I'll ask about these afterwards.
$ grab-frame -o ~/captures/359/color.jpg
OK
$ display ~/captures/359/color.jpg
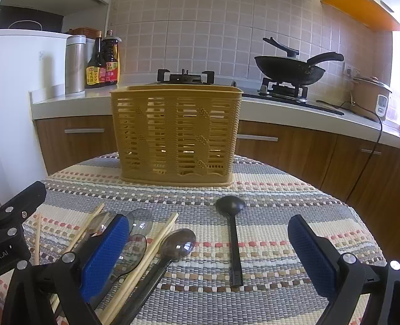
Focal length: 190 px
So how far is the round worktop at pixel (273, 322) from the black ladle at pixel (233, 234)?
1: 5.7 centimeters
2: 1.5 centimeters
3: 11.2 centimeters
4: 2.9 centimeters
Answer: 3: 11.2 centimeters
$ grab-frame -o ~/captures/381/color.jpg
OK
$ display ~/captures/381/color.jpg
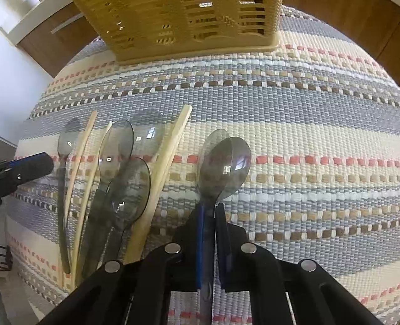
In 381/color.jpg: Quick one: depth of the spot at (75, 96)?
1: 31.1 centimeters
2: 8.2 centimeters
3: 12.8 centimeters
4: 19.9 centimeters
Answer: 4: 19.9 centimeters
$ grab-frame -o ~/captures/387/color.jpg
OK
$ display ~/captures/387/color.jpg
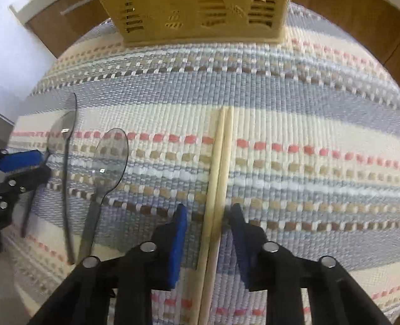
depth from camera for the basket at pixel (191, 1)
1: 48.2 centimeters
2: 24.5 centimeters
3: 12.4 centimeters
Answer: 3: 12.4 centimeters
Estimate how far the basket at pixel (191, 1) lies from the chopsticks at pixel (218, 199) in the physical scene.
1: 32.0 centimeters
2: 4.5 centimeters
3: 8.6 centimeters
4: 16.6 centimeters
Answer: 4: 16.6 centimeters
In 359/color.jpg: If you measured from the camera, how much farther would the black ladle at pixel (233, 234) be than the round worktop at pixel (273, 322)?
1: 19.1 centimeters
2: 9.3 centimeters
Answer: 2: 9.3 centimeters
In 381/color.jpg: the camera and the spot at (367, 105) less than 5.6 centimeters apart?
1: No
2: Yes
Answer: 1: No
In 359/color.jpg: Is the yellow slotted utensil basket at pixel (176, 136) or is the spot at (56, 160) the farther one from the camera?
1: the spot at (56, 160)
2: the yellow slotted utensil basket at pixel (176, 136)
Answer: 1: the spot at (56, 160)
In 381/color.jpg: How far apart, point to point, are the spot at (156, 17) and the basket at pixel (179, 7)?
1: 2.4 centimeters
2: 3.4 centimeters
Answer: 1: 2.4 centimeters
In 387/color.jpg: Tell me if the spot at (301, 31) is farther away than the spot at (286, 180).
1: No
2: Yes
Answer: 2: Yes
